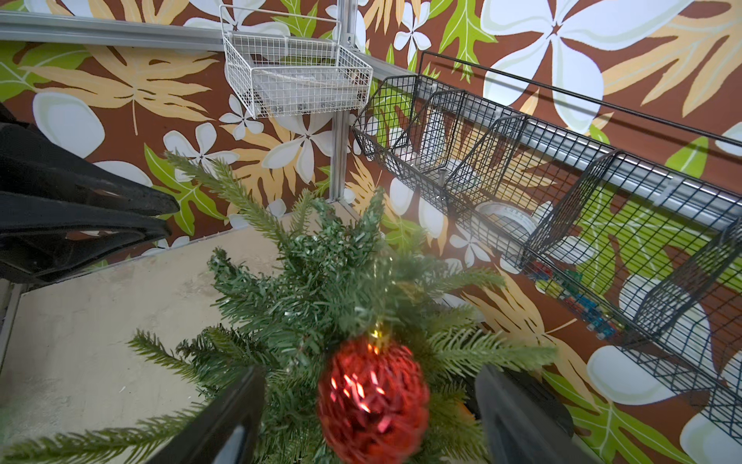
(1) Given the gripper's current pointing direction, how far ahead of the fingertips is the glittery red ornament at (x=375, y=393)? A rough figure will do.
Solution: Roughly 1 cm ahead of the tips.
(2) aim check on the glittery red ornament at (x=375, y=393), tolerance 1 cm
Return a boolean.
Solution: False
